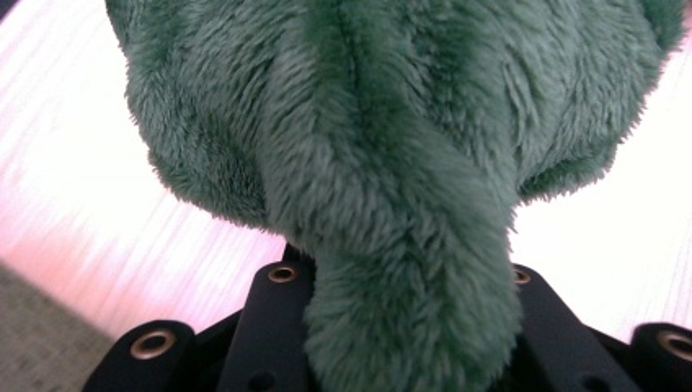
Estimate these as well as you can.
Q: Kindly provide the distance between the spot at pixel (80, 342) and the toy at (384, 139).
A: 28.6cm.
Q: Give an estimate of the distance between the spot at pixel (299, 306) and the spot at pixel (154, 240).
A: 23.0cm.
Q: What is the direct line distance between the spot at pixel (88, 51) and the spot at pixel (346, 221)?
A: 35.8cm.
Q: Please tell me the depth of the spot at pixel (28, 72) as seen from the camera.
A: 30.5cm.
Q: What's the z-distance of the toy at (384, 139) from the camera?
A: 6.3cm.
